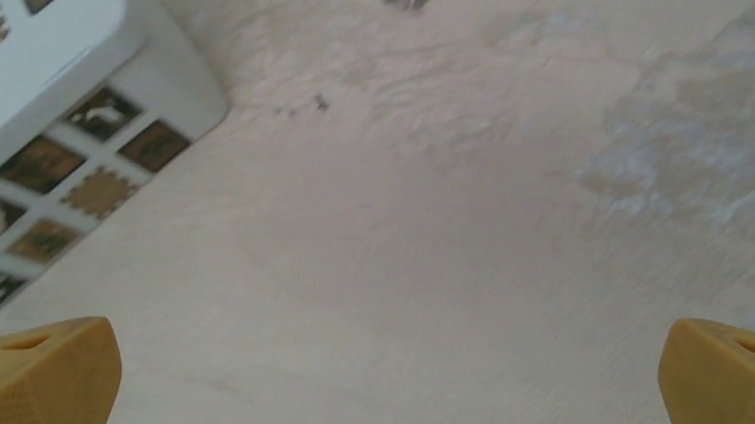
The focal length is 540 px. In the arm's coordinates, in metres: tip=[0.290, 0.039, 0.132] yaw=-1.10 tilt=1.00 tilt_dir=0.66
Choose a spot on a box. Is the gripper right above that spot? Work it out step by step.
Box: pixel (81, 90)
Where the gripper would land: (487, 397)
Gap right in the image ≈ -0.154 m
Gap up in the image ≈ 0.118 m
Image right, in the arm's axes = (cos(yaw), sin(yaw)) = (cos(-1.10), sin(-1.10)) = (0.454, -0.891)
Image up, in the arm's axes = (-sin(yaw), cos(yaw)) = (0.891, 0.454)
Move = gap right · image right + gap up · image up = -0.154 · (0.454, -0.891) + 0.118 · (0.891, 0.454) = (0.035, 0.191) m
Goal = tip + move = (0.290, 0.039) + (0.035, 0.191) = (0.325, 0.230) m
Distance to move = √(0.035² + 0.191²) = 0.194 m
Lined up (within 0.02 m)? 0.194 ≥ 0.02, so no
